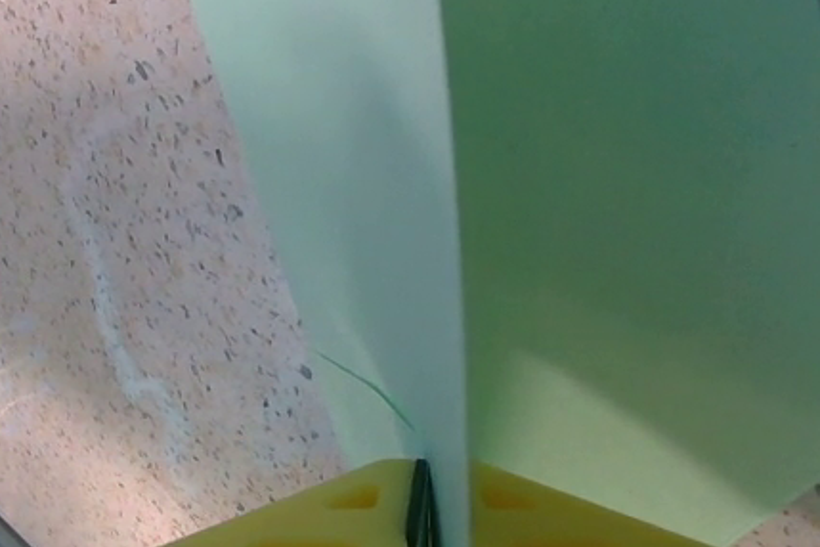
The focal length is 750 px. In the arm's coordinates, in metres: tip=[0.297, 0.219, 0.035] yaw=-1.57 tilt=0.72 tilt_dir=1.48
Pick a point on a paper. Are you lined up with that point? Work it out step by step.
Paper: at (625, 134)
Going straight down, the gripper lands at: (516, 422)
Gap right in the picture ≈ 0.012 m
Gap up in the picture ≈ 0.044 m
Picture right, in the arm's axes = (cos(yaw), sin(yaw)) = (cos(-1.57), sin(-1.57)) = (0.001, -1.000)
Picture up, in the arm's axes = (-sin(yaw), cos(yaw)) = (1.000, 0.001)
Move = gap right * picture right + gap up * picture up = 0.012 * (0.001, -1.000) + 0.044 * (1.000, 0.001) = (0.044, -0.012) m
Goal = tip + move = (0.297, 0.219) + (0.044, -0.012) = (0.341, 0.207) m
Length of the move = sqrt(0.044^2 + (-0.012)^2) = 0.046 m
Lined up (within 0.02 m)? 0.046 >= 0.02, so no
